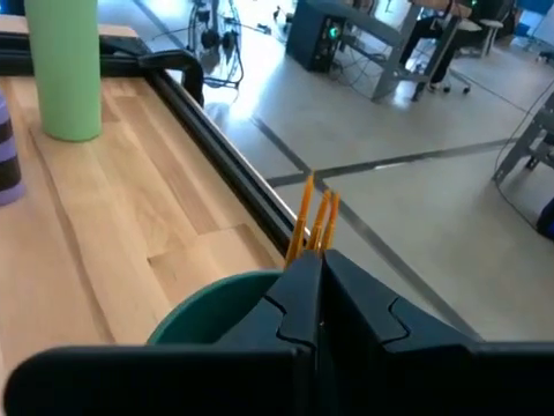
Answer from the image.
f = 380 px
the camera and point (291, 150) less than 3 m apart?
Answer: Yes
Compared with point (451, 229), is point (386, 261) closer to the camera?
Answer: Yes
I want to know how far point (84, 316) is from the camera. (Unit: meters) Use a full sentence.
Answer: The z-distance from the camera to point (84, 316) is 0.23 m.
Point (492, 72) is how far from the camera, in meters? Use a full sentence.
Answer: The camera is separated from point (492, 72) by 5.04 m.
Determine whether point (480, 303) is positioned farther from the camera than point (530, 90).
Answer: No
